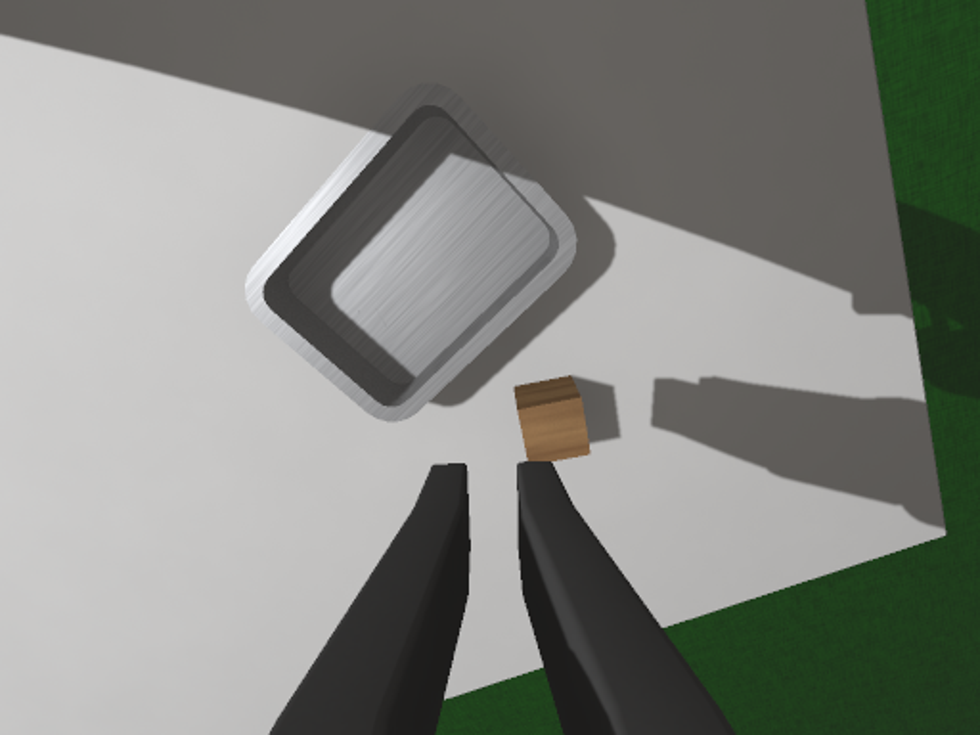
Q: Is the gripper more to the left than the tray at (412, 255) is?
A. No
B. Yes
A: A. No
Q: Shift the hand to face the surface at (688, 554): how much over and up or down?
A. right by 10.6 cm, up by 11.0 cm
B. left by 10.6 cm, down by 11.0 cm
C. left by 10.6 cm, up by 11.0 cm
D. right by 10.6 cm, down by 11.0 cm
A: D. right by 10.6 cm, down by 11.0 cm
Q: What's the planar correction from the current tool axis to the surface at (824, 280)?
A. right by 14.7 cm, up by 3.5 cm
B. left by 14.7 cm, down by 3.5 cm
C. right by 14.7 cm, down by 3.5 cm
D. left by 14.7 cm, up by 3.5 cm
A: A. right by 14.7 cm, up by 3.5 cm
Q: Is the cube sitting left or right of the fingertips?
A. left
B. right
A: B. right
